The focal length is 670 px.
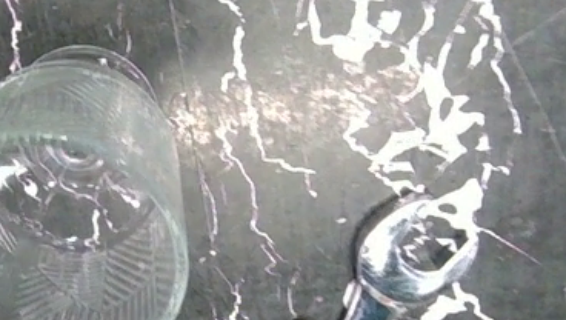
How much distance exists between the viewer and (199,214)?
0.272 m

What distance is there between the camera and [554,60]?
27.4 cm

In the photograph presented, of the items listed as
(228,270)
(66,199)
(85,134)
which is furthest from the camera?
(228,270)

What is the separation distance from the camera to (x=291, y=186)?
274 millimetres

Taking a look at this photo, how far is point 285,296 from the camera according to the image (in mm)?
293

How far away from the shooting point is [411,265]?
291 mm

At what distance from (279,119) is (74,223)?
92 mm

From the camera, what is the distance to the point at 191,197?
269mm

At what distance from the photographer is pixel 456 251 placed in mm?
297

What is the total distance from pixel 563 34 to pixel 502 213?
71 mm

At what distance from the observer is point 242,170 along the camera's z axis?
0.268 metres

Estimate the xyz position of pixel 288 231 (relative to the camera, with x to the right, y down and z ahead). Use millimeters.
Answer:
(1, 30, 281)

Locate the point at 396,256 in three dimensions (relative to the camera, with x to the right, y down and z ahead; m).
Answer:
(0.045, 0.040, 0.287)

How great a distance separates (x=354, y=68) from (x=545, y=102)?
2.95 inches

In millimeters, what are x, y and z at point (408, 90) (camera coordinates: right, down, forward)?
(45, -25, 268)

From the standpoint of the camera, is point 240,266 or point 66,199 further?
point 240,266

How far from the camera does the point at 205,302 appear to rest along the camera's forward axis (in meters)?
0.288

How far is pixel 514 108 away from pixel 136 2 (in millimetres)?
148

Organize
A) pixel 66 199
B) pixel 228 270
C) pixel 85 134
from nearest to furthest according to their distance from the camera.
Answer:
pixel 85 134 → pixel 66 199 → pixel 228 270

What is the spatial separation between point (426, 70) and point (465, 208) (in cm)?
6.2

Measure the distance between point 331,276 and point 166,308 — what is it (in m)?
0.148
